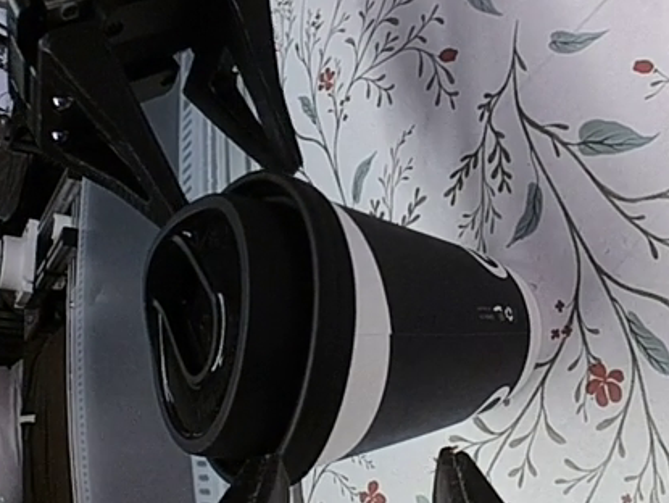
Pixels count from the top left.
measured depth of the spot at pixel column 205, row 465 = 14.9 inches
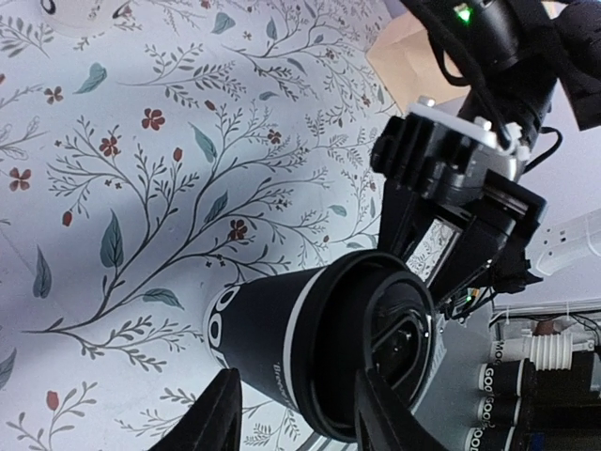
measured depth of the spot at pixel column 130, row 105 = 7.0 inches
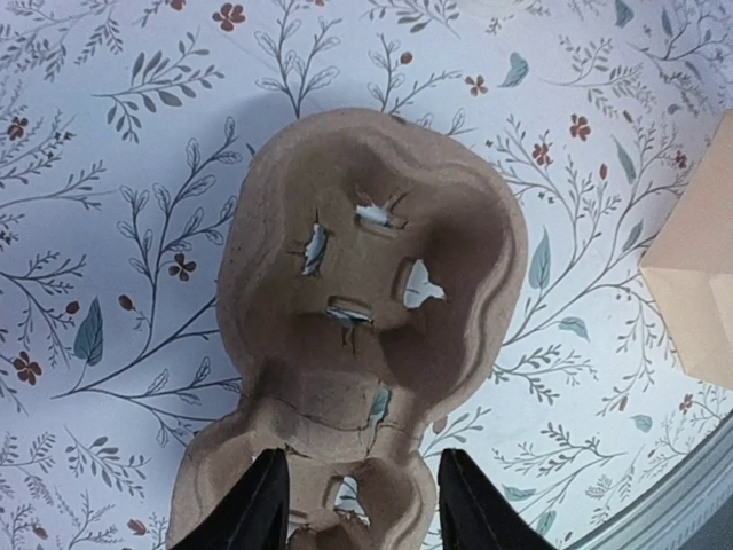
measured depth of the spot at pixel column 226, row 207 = 6.4 inches
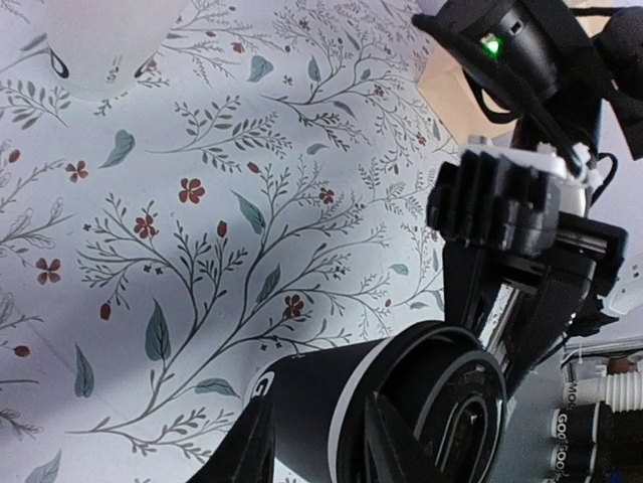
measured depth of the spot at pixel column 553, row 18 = 4.4 inches
